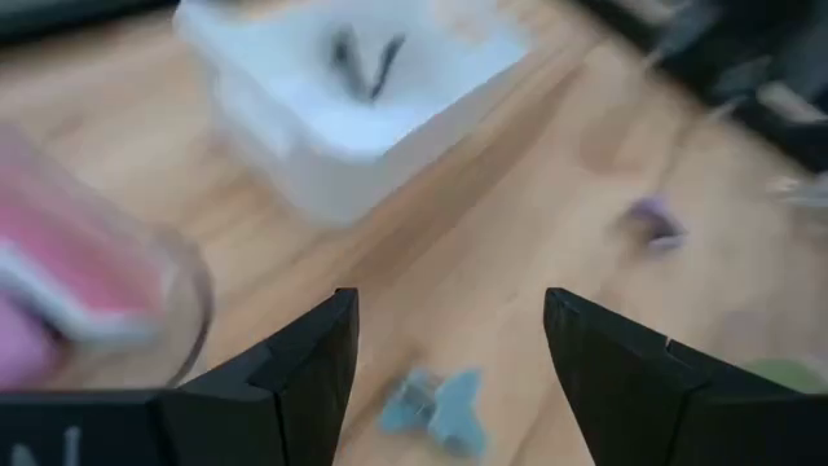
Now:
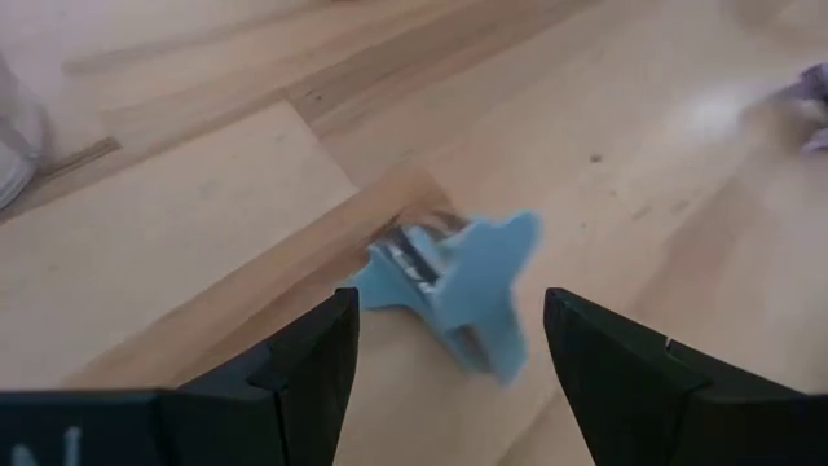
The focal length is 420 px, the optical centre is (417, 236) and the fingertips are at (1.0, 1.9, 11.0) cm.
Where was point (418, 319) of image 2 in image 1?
[421, 434]
